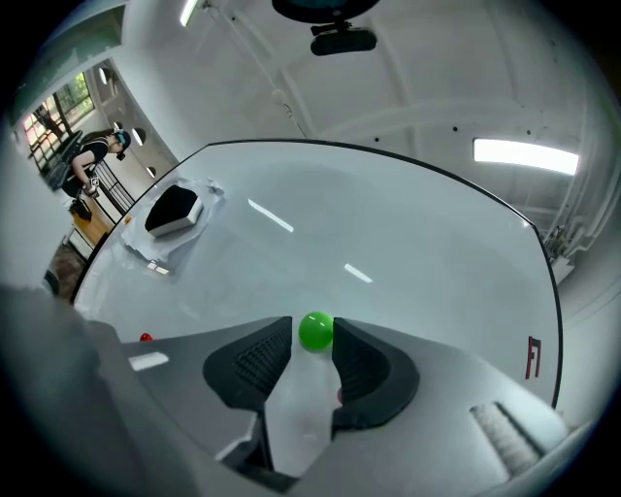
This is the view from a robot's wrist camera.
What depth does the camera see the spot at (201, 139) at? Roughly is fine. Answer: 191 centimetres
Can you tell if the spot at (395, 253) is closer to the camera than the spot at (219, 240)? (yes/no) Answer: yes
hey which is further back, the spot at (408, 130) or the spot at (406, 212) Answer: the spot at (408, 130)
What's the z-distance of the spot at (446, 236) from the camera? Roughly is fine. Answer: 15 centimetres
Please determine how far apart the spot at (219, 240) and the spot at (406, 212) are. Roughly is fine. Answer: 25 centimetres
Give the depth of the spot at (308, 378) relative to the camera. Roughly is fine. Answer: 9 centimetres
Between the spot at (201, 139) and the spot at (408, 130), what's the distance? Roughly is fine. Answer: 333 centimetres
